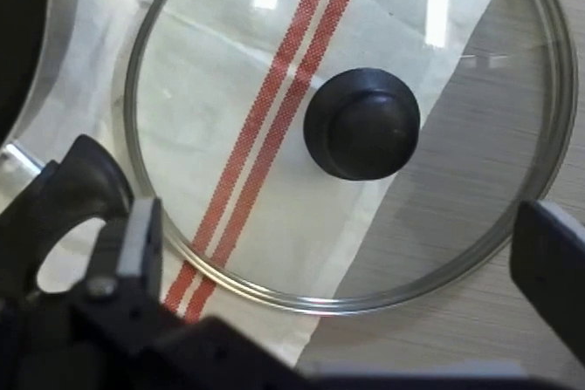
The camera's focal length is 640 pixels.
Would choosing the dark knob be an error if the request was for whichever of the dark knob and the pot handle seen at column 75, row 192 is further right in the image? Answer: no
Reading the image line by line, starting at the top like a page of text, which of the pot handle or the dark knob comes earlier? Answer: the dark knob
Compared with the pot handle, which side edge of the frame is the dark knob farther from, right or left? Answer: left
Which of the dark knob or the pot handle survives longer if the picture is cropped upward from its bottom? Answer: the dark knob
